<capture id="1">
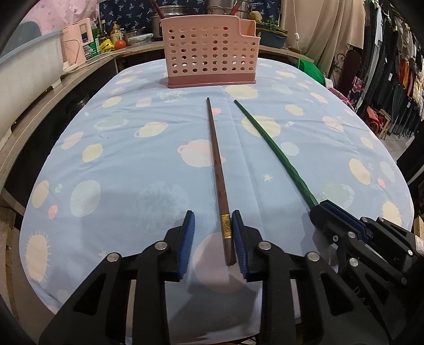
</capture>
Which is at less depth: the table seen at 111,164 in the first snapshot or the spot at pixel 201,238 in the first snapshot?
The spot at pixel 201,238 in the first snapshot.

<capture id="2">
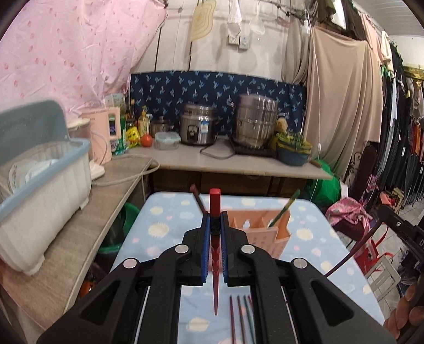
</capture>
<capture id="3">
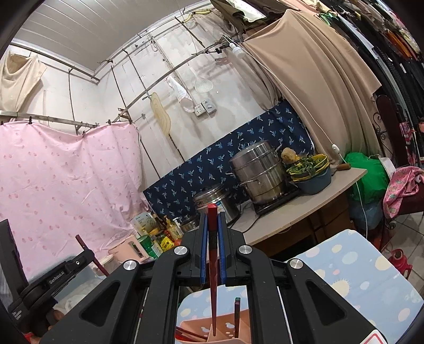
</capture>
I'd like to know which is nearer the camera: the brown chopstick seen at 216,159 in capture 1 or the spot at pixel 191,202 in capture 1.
The spot at pixel 191,202 in capture 1.

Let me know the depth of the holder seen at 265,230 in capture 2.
291 mm.

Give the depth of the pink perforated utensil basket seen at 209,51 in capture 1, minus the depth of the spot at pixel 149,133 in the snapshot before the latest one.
-922 mm.

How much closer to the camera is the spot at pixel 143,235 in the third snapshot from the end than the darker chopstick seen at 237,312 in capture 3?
51 mm.

